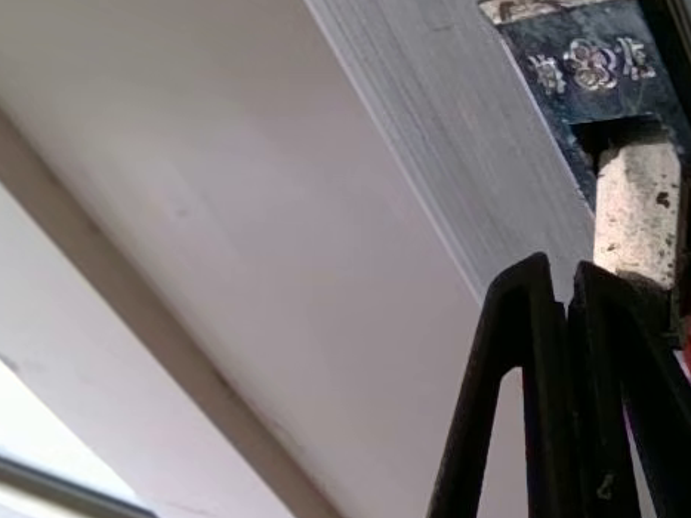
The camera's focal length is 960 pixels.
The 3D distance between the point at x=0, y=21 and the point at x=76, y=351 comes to 16.0 in.
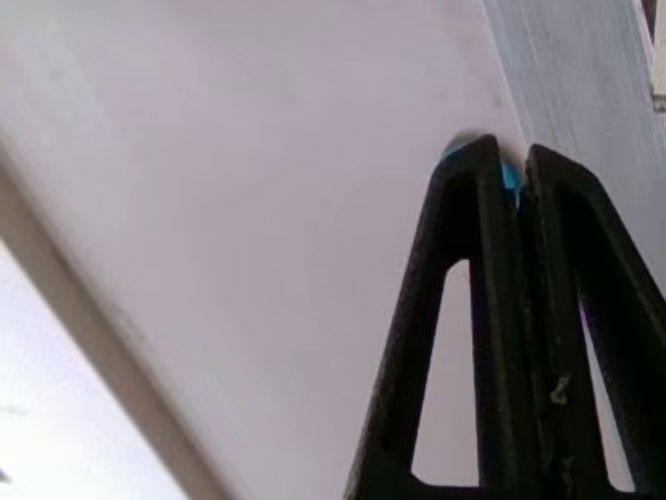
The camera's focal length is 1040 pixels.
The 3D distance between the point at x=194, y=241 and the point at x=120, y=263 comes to 4.6 in.
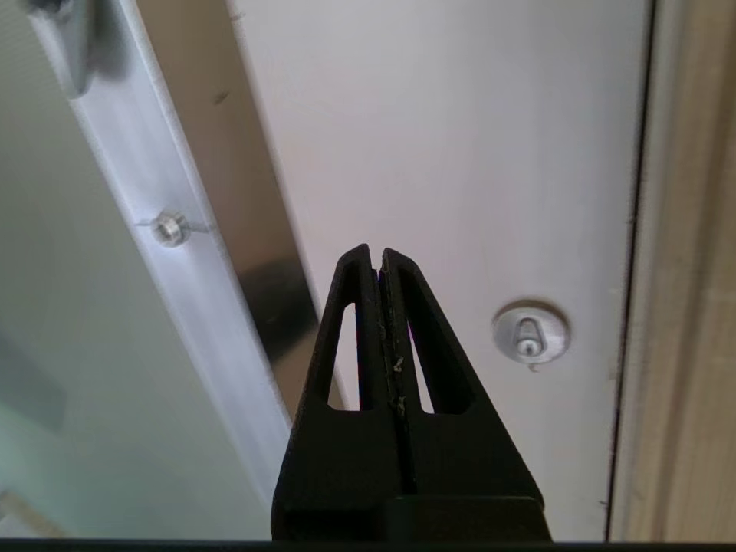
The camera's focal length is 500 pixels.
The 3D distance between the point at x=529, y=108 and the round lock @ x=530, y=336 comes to 6.1 in.
